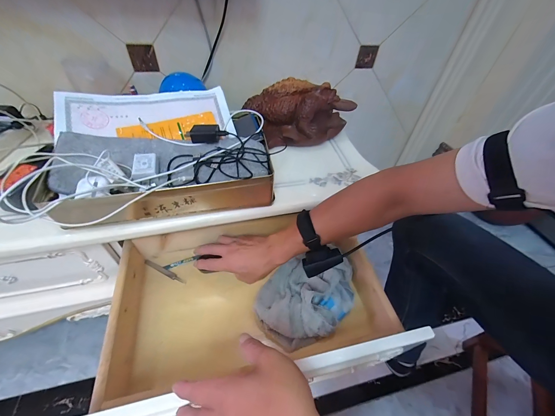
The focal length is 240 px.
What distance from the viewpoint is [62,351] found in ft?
2.219

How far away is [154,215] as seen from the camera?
15.55 inches

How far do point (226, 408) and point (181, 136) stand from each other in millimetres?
418

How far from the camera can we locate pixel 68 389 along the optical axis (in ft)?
2.048

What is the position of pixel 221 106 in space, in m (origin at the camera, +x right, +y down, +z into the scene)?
(-0.117, -0.212, 0.508)

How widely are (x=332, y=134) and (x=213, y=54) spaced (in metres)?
0.363

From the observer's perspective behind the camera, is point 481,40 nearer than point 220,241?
No

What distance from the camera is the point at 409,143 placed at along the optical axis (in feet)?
3.491

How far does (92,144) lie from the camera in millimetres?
412

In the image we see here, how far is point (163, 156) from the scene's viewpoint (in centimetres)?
43.0

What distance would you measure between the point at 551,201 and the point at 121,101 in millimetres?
635

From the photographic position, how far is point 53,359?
66.3 cm

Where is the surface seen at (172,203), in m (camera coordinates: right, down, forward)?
(-0.166, -0.006, 0.384)

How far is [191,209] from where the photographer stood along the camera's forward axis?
1.324ft

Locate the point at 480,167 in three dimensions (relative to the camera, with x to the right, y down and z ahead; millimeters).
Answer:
(213, -42, 256)

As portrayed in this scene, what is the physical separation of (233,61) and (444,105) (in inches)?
32.58

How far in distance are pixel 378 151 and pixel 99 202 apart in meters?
1.060

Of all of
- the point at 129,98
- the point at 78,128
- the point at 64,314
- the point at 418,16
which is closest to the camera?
the point at 78,128

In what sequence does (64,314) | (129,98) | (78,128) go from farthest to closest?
(64,314) > (129,98) > (78,128)

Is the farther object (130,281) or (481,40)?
(481,40)

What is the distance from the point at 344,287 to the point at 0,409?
34.61 inches

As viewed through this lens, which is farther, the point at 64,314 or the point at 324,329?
the point at 64,314

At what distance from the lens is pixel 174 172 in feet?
1.354
